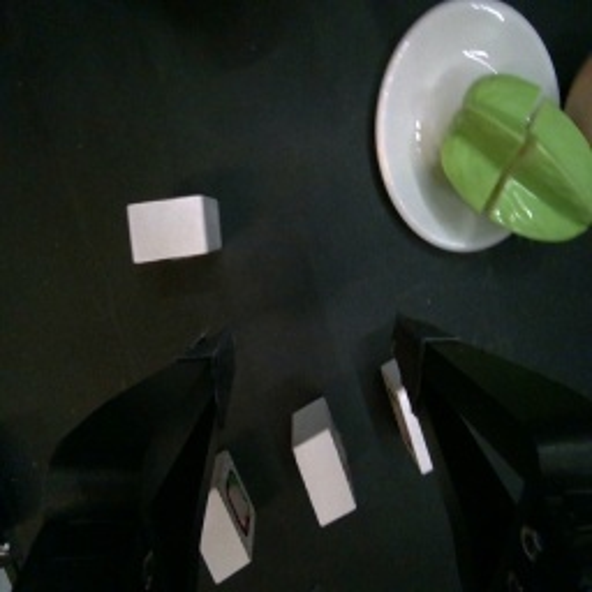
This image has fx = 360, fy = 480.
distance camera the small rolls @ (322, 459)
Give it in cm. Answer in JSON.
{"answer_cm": 18.3}

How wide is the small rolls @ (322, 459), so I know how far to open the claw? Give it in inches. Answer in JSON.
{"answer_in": 0.9}

